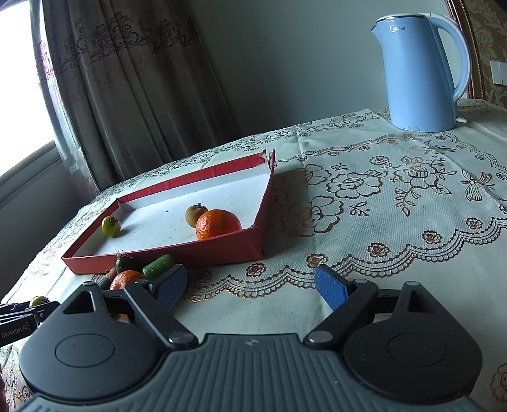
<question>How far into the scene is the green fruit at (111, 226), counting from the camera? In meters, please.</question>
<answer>roughly 0.333 meters</answer>
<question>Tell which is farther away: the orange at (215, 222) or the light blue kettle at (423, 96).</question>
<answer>the light blue kettle</answer>
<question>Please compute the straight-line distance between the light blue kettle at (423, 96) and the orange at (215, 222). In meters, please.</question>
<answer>roughly 0.407 meters</answer>
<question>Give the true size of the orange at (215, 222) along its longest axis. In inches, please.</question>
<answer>roughly 1.5 inches</answer>
